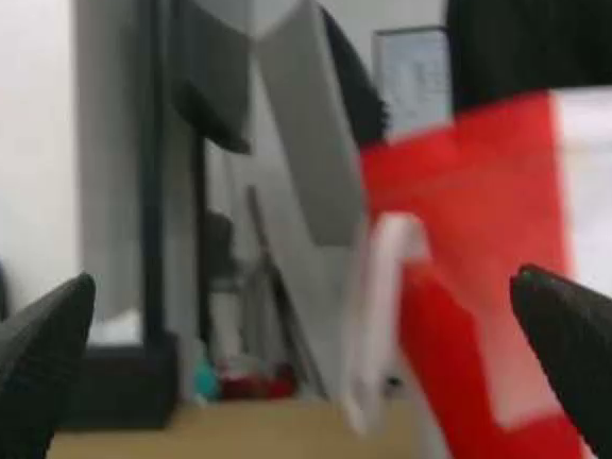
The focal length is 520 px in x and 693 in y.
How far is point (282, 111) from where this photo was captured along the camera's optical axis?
2.035 metres

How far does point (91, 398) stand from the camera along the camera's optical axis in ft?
2.487

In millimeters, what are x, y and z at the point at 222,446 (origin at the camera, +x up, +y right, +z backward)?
(-228, -116, -713)

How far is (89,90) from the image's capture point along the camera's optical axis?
0.912 meters

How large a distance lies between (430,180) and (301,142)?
167.0 cm

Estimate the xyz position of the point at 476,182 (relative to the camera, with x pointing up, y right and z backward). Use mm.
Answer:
(20, 100, -316)

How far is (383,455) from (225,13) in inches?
30.06

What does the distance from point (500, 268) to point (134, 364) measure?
0.600 metres

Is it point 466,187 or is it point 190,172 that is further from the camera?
point 190,172

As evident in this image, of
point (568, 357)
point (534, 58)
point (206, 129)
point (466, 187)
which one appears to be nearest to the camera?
point (568, 357)

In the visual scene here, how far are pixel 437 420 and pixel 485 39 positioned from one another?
2.775ft

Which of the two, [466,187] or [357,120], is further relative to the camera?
[357,120]

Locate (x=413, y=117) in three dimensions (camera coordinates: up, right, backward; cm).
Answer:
(42.0, 54.2, -268.0)

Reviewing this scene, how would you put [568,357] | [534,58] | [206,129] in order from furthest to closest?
1. [206,129]
2. [534,58]
3. [568,357]

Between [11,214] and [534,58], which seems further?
[534,58]

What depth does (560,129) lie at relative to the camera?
29.6cm

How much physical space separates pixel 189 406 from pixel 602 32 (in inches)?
32.30

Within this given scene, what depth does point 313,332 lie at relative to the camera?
10.355ft

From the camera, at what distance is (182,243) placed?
1.242 metres

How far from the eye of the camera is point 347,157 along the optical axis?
5.656ft

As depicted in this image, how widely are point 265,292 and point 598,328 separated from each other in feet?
9.931

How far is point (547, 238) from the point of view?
11.67 inches

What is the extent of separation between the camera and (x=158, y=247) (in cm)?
94.4
